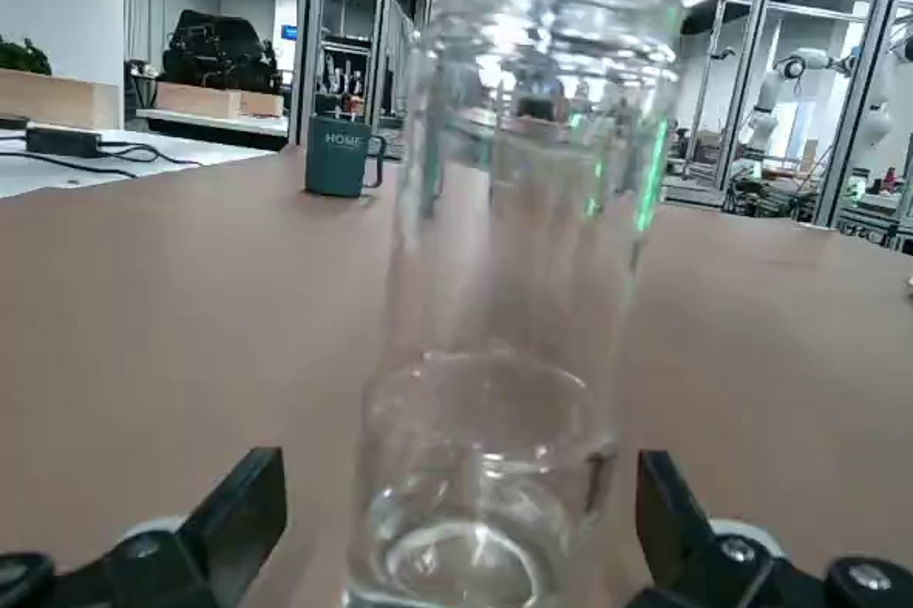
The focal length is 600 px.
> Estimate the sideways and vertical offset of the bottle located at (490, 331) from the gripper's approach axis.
right by 0.2 inches, then up by 1.2 inches
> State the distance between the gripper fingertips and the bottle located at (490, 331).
1.3 inches
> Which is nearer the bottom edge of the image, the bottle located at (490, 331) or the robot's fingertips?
the robot's fingertips
